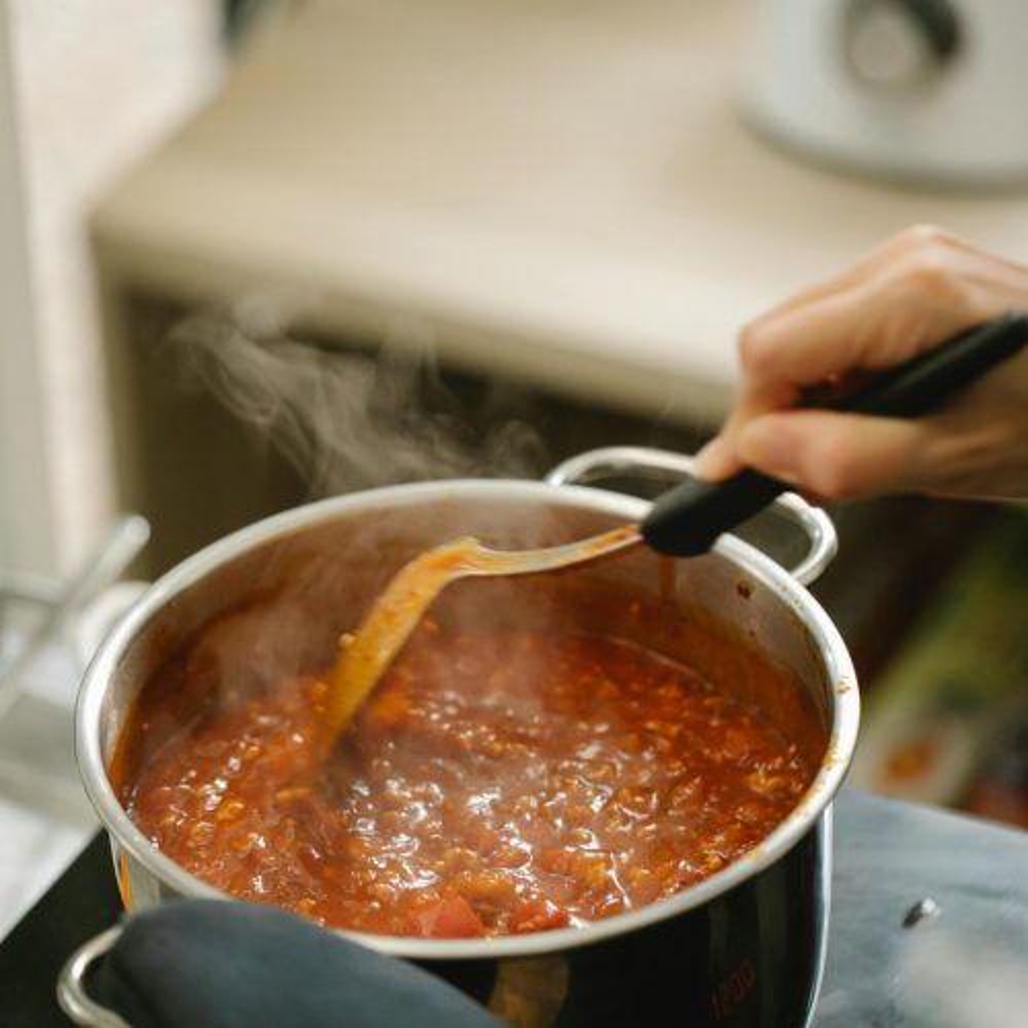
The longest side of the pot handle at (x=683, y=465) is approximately 9.2 cm.
